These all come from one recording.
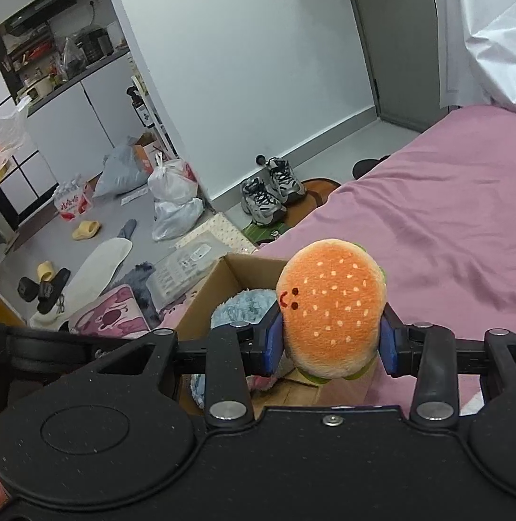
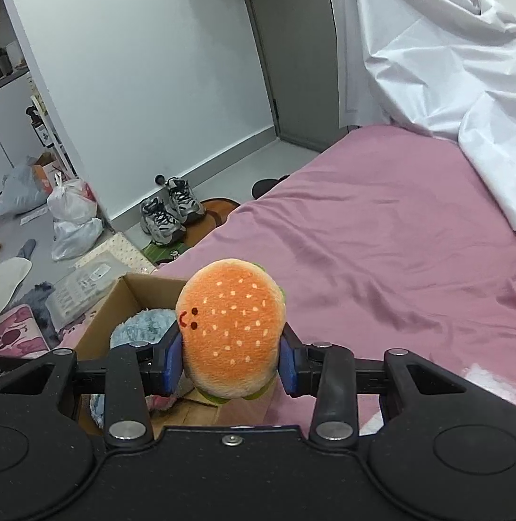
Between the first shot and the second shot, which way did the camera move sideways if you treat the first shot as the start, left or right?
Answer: right
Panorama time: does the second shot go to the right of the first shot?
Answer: yes
